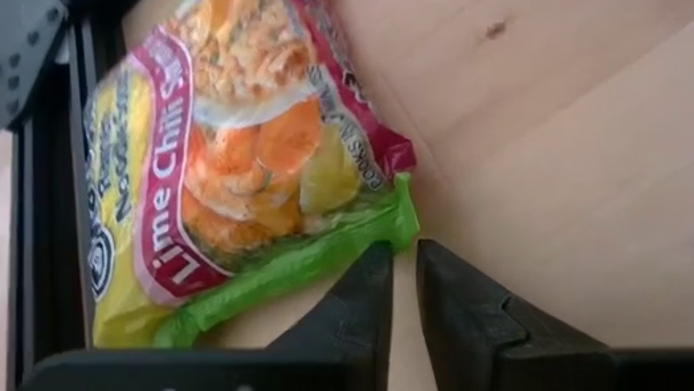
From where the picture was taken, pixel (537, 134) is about 109 millimetres away.
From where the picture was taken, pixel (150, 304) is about 119 millimetres away.
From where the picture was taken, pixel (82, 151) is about 188 millimetres away.
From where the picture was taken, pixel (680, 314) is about 83 millimetres away.
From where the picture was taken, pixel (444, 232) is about 115 millimetres away.
